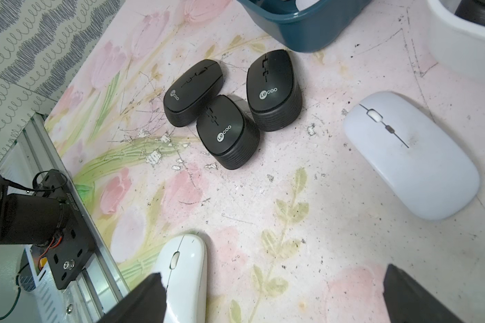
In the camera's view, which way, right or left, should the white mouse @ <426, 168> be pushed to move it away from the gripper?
Right
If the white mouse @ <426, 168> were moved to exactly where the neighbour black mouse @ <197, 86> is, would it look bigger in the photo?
No
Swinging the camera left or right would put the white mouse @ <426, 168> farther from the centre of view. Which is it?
Left
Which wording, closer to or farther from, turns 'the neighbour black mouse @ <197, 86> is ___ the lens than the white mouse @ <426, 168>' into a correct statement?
Farther from
